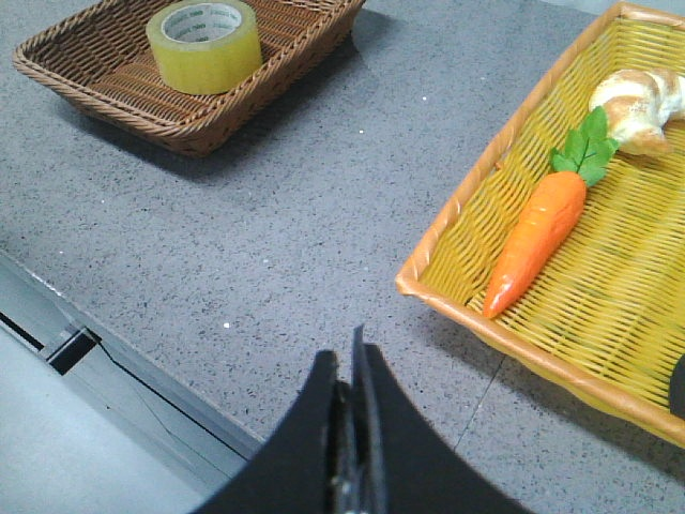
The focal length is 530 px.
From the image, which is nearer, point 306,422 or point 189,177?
point 306,422

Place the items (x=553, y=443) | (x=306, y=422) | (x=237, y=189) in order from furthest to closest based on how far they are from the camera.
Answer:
(x=237, y=189) > (x=553, y=443) > (x=306, y=422)

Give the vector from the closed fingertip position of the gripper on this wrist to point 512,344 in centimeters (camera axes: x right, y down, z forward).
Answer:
(9.0, 2.2, 16.8)

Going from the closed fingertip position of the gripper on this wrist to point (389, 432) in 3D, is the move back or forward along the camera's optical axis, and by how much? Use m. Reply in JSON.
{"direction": "back", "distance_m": 0.037}

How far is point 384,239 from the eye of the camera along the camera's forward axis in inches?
16.87

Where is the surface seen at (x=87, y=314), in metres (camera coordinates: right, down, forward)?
(-0.187, 0.052, 0.394)

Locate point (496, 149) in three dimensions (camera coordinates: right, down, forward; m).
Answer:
(0.119, -0.072, 0.401)

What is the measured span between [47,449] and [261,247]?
1148mm

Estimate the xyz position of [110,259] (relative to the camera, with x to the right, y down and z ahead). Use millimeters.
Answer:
(-183, 12, 426)

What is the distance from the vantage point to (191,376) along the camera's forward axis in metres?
0.357

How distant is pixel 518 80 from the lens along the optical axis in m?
0.562

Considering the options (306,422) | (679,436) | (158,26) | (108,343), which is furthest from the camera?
(158,26)

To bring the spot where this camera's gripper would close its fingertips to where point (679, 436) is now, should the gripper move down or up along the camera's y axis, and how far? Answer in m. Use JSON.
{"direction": "down", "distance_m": 0.061}

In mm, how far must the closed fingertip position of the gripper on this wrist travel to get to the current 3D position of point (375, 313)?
268

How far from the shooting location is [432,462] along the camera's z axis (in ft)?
0.234

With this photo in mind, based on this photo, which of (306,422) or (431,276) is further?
(431,276)

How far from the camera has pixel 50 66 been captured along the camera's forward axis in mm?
533

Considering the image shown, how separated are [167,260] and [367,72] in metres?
0.308

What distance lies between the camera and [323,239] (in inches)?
16.97

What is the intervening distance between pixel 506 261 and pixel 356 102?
0.260 m

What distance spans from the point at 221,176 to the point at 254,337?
176 mm

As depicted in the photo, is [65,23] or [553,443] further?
[65,23]

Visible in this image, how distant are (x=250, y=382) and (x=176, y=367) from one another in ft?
0.177

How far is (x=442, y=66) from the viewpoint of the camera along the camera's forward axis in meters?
0.584

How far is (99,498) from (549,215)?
1.205 meters

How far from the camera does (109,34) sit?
1.887 feet

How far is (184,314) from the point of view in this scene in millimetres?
390
